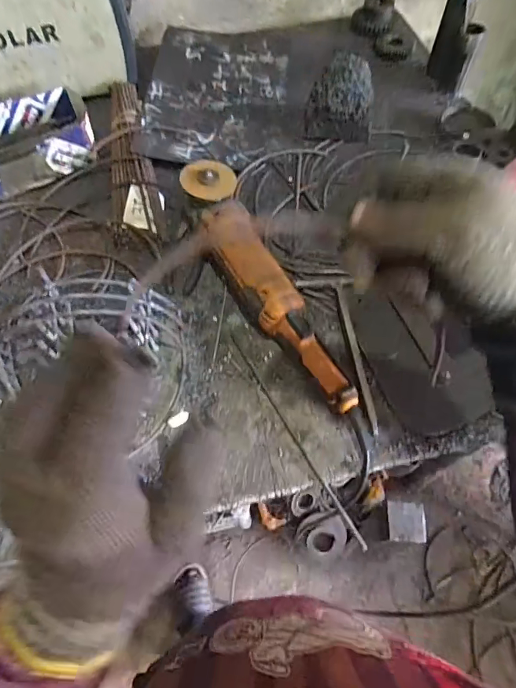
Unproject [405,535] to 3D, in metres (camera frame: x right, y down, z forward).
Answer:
(0.391, 0.508, 1.165)

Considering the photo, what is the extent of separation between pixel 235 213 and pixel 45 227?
29.7 centimetres

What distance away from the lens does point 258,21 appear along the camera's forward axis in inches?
37.39

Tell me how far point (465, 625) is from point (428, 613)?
8.9 cm

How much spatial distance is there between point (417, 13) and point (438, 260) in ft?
3.52

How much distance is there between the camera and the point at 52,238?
0.65m

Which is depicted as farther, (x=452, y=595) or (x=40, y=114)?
(x=452, y=595)

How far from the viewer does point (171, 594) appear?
1136 millimetres

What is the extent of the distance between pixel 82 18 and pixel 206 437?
2.608 ft

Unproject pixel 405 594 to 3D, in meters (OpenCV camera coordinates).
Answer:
(0.394, 0.669, 1.169)

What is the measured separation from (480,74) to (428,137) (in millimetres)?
621

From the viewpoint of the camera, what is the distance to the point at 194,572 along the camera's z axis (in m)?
1.16

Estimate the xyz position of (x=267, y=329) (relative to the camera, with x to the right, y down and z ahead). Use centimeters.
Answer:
(1.2, -1.8, 53.0)

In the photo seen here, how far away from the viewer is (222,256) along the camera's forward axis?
0.56m

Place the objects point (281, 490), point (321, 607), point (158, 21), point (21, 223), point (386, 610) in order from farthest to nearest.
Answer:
point (386, 610)
point (158, 21)
point (21, 223)
point (281, 490)
point (321, 607)

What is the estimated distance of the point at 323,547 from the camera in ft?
3.90

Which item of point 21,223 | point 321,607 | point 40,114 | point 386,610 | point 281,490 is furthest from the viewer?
point 386,610

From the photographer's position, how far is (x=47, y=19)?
691 millimetres

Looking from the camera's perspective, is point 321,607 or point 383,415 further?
point 383,415

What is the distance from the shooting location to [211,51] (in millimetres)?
866

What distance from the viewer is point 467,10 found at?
72.4 centimetres

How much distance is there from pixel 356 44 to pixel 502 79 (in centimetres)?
59.5

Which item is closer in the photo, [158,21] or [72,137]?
[72,137]
